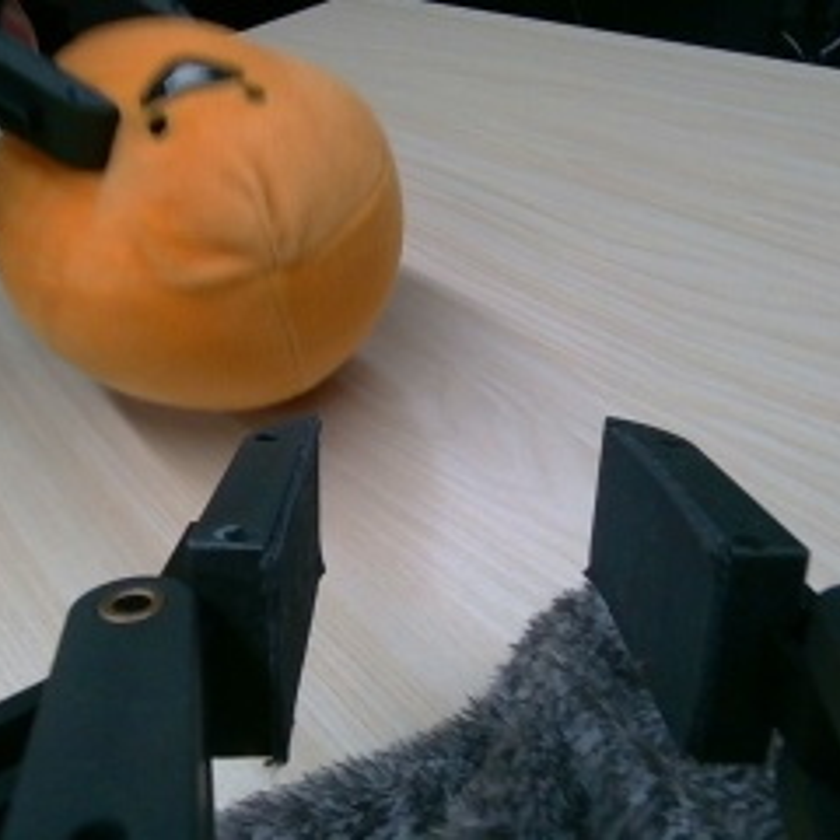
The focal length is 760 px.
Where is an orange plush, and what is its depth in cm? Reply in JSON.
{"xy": [197, 264], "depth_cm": 20.2}
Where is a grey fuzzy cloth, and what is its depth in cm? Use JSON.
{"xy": [551, 761], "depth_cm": 12.7}
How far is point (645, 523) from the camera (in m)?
0.09
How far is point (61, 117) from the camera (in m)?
0.20
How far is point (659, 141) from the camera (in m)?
0.40
